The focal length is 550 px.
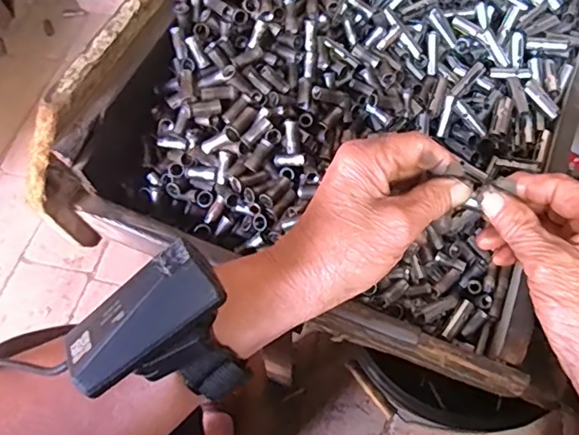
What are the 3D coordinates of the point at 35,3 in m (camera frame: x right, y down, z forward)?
(-0.502, -0.433, 1.141)

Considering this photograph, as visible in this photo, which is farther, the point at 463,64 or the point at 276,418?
the point at 276,418

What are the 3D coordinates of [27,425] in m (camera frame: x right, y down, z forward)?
(-0.113, 0.090, 0.273)

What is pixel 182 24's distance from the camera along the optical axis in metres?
0.42

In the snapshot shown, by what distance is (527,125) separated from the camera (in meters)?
0.45

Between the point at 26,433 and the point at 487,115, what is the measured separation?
1.284 feet

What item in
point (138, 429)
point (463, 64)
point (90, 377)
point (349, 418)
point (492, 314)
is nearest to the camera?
point (90, 377)

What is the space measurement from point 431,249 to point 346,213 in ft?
0.55

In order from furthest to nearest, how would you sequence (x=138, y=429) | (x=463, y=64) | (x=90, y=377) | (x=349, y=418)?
(x=349, y=418)
(x=463, y=64)
(x=138, y=429)
(x=90, y=377)

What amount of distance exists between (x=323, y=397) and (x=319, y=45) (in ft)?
1.71

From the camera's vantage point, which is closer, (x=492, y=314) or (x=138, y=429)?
(x=138, y=429)

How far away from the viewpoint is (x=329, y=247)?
287mm

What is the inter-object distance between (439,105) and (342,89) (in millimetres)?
89

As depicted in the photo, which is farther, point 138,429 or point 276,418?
point 276,418

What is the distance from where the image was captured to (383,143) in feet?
0.98

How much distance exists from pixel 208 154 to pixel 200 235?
6.1 centimetres

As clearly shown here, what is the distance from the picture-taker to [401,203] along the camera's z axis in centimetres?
29.7

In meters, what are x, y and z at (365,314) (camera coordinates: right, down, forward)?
(0.055, 0.066, 0.386)

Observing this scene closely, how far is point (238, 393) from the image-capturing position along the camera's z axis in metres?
0.78

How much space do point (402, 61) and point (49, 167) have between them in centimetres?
28.4

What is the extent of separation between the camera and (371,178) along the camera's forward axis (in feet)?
0.96

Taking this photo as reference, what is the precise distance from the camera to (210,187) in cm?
43.3

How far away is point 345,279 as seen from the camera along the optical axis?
0.29 meters
